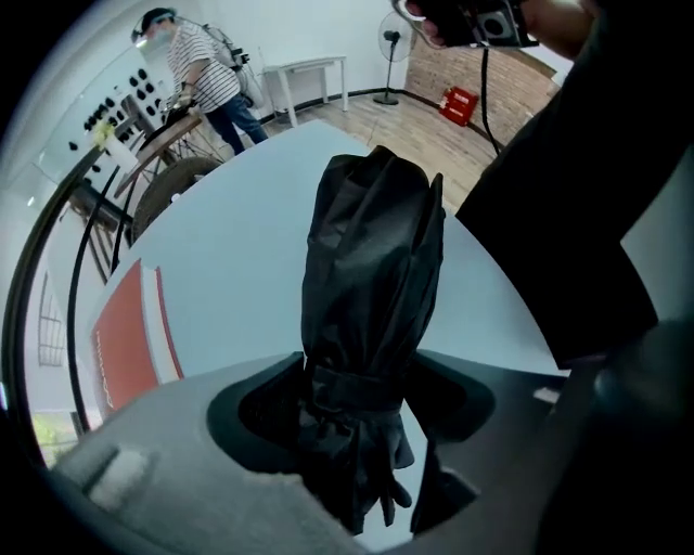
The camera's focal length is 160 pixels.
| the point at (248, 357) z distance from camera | 12.8 cm |
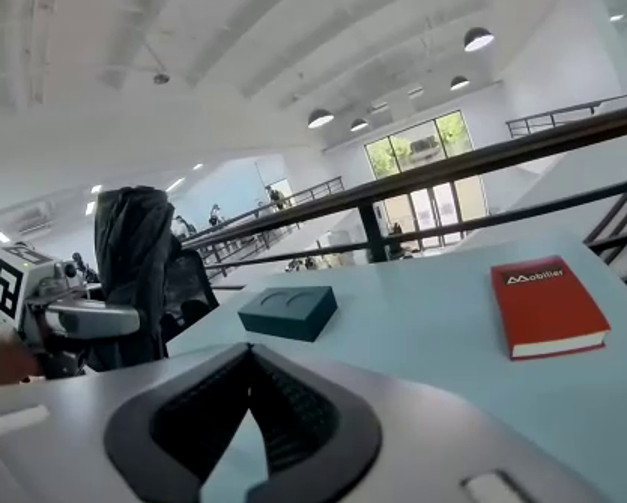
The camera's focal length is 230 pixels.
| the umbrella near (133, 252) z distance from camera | 16.1 cm |
